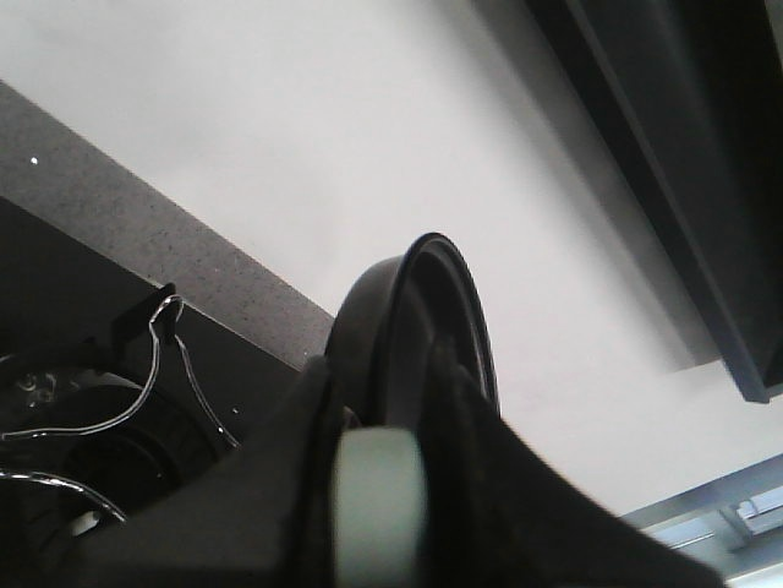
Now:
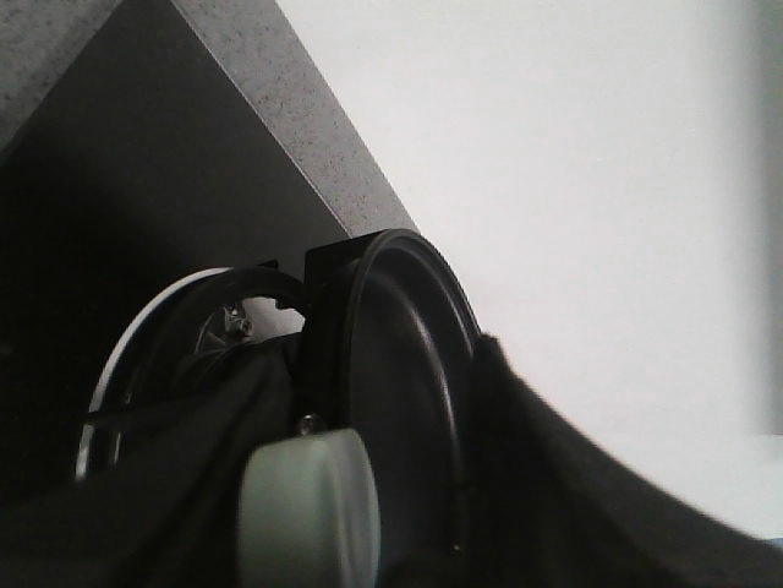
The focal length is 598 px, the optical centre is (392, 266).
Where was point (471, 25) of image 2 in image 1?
[234, 97]
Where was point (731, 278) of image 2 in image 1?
[559, 242]
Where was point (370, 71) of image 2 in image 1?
[169, 156]
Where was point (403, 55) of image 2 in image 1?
[190, 136]
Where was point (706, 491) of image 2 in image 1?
[652, 439]
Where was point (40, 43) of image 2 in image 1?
out of view
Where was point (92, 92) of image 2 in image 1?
out of view
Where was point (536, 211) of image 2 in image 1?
[367, 232]
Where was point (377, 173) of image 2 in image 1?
[213, 238]
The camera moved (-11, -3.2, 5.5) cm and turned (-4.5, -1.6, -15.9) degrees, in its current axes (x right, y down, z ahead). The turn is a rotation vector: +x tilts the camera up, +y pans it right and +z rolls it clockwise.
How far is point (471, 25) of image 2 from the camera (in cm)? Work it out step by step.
In image 1: (234, 97)
Lens distortion: small
With the camera's turn undone = (234, 97) rotated by (4.5, 1.6, 15.9) degrees = (307, 11)
Parallax in x = 307 - 471 = -164 px
Pixels from centre = 307 - 392 = -85 px
Depth = (focal length * move right - pixels from centre * move ahead) / parallax = (598 * (-11) - (-85) * 5.5) / (-164) = (-6578 - (-467.5)) / (-164) = -6110.5 / (-164) = 37.3 cm
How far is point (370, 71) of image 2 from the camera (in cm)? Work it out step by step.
In image 1: (169, 156)
Lens distortion: small
With the camera's turn undone = (169, 156) rotated by (4.5, 1.6, 15.9) degrees = (229, 53)
Parallax in x = 229 - 370 = -141 px
Pixels from centre = 229 - 392 = -163 px
Depth = (focal length * move right - pixels from centre * move ahead) / parallax = (598 * (-11) - (-163) * 5.5) / (-141) = (-6578 - (-896.5)) / (-141) = -5681.5 / (-141) = 40.3 cm
